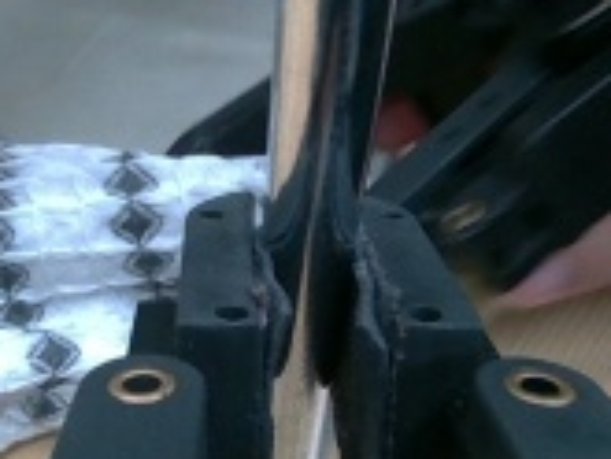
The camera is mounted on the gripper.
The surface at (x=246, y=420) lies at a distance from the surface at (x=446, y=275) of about 0.03 m.
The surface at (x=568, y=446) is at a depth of 0.07 m.
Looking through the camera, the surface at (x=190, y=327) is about 0.08 m away.
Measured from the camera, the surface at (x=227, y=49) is 0.32 m away.
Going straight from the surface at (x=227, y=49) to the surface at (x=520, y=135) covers 0.20 m.
